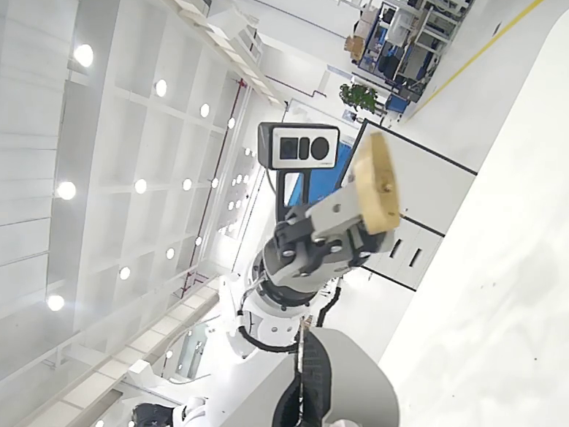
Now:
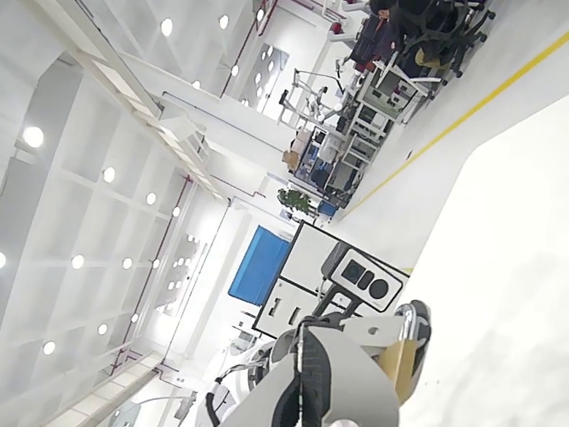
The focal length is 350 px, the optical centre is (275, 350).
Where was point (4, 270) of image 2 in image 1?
[75, 199]
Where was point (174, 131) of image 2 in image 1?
[223, 28]
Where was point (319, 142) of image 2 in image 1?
[388, 21]
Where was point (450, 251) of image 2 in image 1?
[523, 143]
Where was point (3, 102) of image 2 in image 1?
[51, 22]
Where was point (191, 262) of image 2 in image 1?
[249, 179]
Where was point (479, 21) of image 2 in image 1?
out of view
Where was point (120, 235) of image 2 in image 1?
[178, 154]
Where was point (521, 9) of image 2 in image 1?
out of view
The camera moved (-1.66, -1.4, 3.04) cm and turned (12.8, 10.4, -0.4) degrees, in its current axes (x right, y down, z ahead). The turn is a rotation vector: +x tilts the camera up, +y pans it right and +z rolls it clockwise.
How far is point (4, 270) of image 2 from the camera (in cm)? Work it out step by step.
Same point in image 1: (75, 199)
Lens distortion: too large to triangulate
Depth by eye: about 344.1 cm
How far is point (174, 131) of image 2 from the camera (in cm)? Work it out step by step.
Same point in image 1: (223, 28)
Lens distortion: too large to triangulate
Depth by eye: about 441.7 cm
